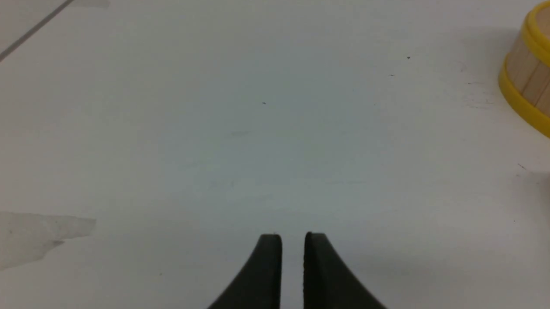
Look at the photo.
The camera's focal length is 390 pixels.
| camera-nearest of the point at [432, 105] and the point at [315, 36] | point at [432, 105] |
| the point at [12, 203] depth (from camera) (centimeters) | 26.6 |
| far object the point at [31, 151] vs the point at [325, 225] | point at [31, 151] |
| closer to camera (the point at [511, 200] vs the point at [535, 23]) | point at [511, 200] |
